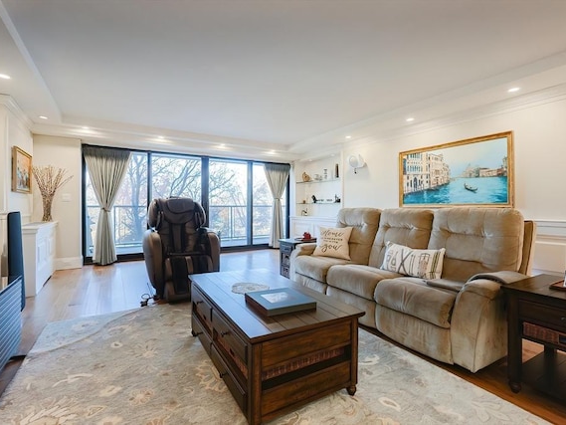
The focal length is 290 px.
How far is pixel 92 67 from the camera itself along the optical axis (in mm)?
2703

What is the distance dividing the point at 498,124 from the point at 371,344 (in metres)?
3.02

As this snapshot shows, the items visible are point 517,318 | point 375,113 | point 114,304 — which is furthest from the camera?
point 375,113

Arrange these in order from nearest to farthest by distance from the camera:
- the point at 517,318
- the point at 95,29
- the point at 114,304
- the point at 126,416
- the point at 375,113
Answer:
the point at 126,416, the point at 517,318, the point at 95,29, the point at 114,304, the point at 375,113

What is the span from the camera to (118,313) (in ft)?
8.91

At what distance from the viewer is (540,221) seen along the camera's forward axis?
3099 mm

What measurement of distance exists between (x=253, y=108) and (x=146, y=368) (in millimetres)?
3282

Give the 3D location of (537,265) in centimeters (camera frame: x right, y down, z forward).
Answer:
(268, 56, 312)

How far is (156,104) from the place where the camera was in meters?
3.71

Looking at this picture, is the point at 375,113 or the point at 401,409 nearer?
the point at 401,409

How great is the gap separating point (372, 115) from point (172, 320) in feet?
12.4

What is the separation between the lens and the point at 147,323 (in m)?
2.48

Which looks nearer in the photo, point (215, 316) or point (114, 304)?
point (215, 316)

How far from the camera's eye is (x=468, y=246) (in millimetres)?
2429

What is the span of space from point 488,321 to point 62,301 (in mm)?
3915

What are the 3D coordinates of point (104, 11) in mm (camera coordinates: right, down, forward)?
(-1232, -1388, 1930)

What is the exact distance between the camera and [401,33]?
2.26 meters

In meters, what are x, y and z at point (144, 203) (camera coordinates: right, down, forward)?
(-2.69, -0.17, 5.44)

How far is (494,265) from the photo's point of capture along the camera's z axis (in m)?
2.22

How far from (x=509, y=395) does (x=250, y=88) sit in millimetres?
3354

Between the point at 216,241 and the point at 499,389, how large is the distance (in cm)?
271

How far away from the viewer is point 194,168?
598 cm

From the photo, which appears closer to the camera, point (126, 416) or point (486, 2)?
point (126, 416)
